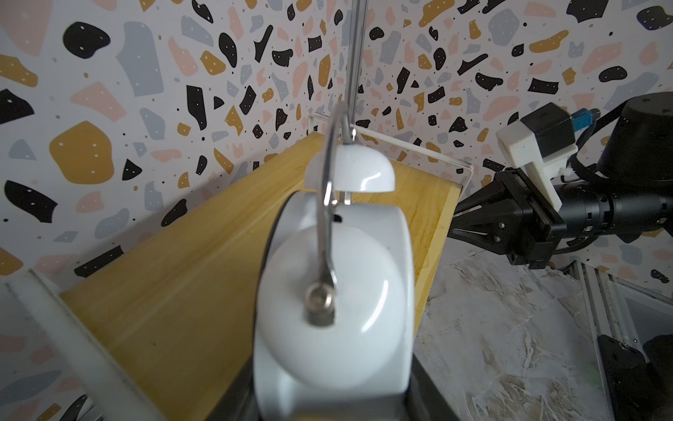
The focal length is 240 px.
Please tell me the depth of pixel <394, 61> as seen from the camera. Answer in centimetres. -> Around 61.1 centimetres.
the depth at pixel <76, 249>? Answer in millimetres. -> Looks like 282 millimetres.
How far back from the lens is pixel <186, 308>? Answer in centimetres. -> I'd say 14.4 centimetres.
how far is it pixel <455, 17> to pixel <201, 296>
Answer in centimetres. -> Approximately 68.2 centimetres.
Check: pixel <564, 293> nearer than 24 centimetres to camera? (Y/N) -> N
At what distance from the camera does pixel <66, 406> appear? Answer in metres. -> It's about 0.343 metres away.
